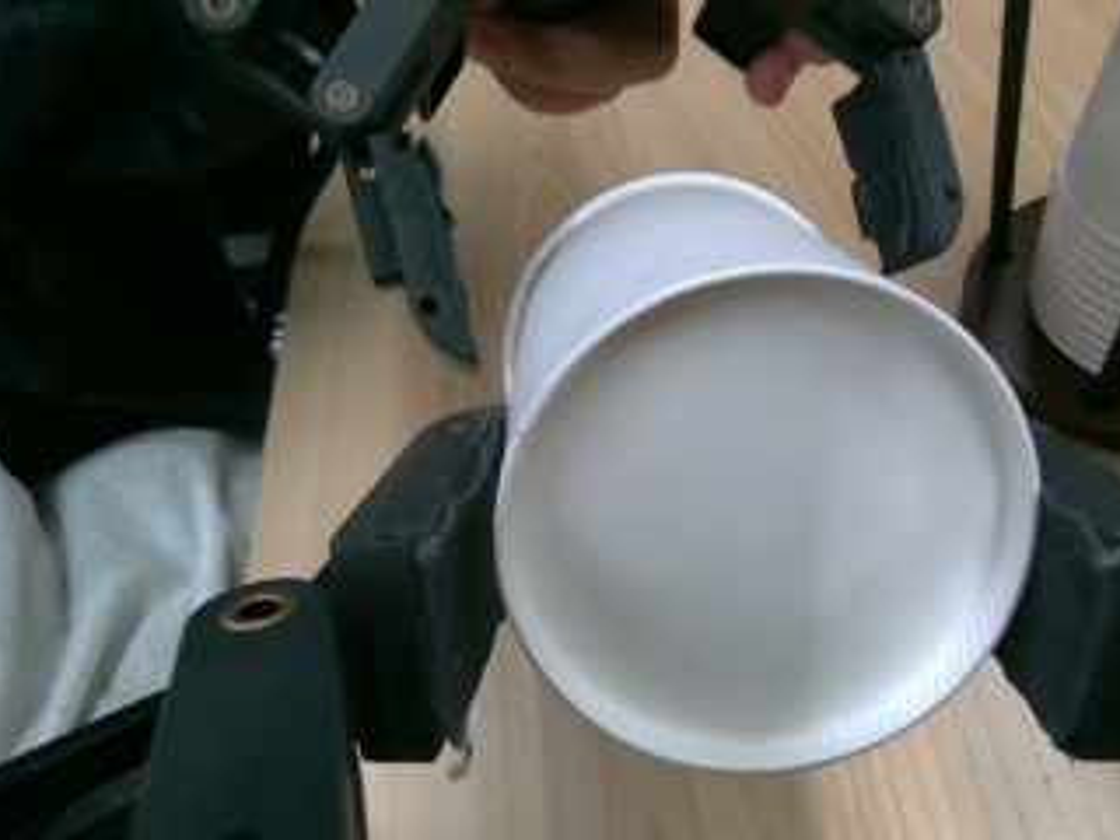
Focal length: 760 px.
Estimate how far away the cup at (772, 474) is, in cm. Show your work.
Physical size ~ 5.4 cm
Endpoints: (505, 460), (1036, 489)
Apparent size = sqrt((1036 - 505)**2 + (489 - 460)**2) = 532 px
Depth = focal length * physical size / apparent size = 760 * 5.4 / 532 = 7.7 cm
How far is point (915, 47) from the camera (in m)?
0.153
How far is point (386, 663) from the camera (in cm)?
7.0
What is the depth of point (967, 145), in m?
0.310
